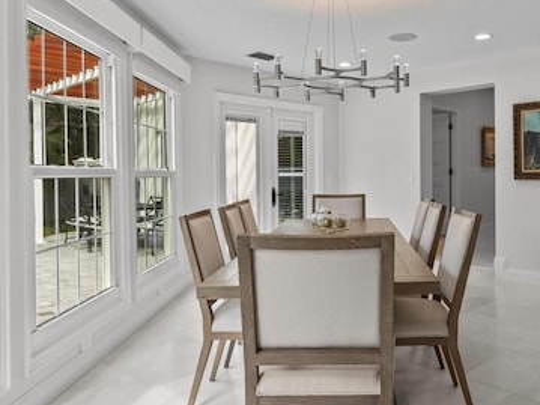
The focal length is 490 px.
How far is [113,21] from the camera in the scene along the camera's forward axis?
327 cm

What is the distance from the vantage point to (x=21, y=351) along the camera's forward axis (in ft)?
8.37

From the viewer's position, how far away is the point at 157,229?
4620 millimetres

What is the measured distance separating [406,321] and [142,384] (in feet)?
5.02

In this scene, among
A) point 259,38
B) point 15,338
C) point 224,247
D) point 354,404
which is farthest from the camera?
point 224,247

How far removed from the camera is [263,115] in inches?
232

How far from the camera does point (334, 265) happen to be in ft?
5.36

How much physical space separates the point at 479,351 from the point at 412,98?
3491 mm

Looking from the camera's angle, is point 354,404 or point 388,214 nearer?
point 354,404

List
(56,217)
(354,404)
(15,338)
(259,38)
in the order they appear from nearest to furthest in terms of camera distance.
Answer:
(354,404) < (15,338) < (56,217) < (259,38)

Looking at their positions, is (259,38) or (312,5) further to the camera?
(259,38)

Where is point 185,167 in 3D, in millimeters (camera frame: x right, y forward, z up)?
(-799, 5065, 352)

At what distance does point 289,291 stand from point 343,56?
385 centimetres

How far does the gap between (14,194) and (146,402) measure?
120cm

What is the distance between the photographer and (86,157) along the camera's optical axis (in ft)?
11.2

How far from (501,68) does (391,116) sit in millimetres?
1504

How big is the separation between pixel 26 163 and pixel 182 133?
2505 mm

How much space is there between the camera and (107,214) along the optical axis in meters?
3.64

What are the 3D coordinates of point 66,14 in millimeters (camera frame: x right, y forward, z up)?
(-1105, 2911, 1053)

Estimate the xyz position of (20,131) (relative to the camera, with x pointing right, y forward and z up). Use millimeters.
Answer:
(-1146, 2521, 339)

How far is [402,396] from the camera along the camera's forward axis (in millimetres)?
2518

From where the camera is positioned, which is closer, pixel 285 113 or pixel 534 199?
pixel 534 199

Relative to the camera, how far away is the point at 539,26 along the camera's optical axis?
12.3ft
